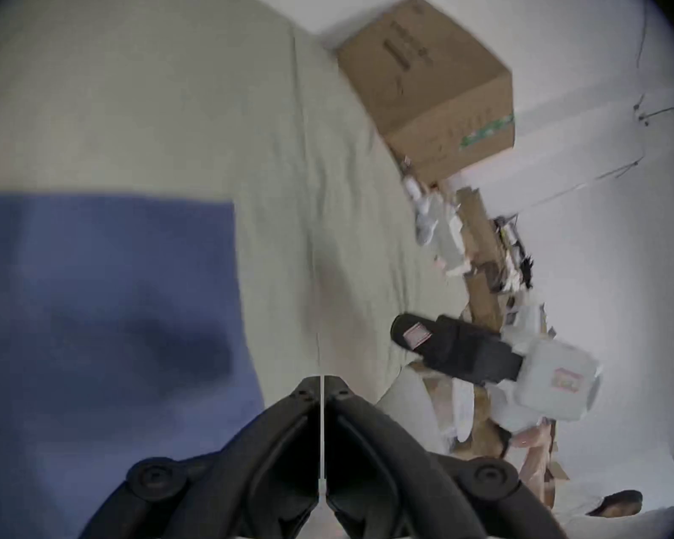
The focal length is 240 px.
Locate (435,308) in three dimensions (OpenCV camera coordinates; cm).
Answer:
(22.9, 8.8, 52.6)

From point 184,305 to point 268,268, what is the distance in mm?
78

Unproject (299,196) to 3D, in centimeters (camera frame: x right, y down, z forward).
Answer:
(-4.0, -8.1, 25.6)

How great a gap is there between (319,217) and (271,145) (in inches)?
4.02

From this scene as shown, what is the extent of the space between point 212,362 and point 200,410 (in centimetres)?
3.3

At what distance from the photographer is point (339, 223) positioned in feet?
1.001

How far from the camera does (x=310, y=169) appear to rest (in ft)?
0.956

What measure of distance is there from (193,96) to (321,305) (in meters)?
0.255

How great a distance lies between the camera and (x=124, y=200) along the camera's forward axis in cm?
11.3

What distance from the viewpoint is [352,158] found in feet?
1.357

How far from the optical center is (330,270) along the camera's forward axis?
26.0 centimetres

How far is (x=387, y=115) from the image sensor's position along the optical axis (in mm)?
707

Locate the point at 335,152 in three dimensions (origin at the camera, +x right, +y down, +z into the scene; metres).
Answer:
(0.000, -0.192, 0.369)

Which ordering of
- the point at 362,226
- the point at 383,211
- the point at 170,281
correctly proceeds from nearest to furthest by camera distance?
1. the point at 170,281
2. the point at 362,226
3. the point at 383,211

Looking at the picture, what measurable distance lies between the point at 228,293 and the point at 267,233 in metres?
0.069

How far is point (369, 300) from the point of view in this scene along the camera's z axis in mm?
304

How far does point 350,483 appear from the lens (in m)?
0.065

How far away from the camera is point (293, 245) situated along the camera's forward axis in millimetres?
226

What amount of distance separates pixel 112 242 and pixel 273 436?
140mm

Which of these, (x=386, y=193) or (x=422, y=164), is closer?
(x=386, y=193)

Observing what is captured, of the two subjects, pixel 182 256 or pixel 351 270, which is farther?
pixel 351 270

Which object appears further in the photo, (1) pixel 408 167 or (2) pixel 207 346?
(1) pixel 408 167

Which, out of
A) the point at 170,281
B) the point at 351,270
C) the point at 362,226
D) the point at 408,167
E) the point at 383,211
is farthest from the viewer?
the point at 408,167
